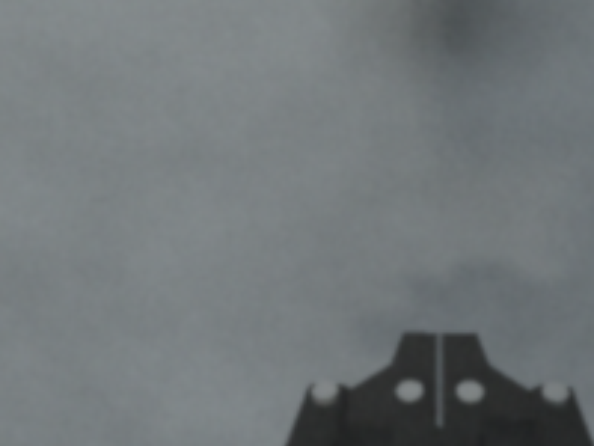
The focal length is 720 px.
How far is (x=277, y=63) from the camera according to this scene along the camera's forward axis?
19.5 centimetres

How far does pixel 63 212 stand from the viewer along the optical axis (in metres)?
0.24

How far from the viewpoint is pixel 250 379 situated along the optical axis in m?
0.28

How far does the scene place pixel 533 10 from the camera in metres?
0.17
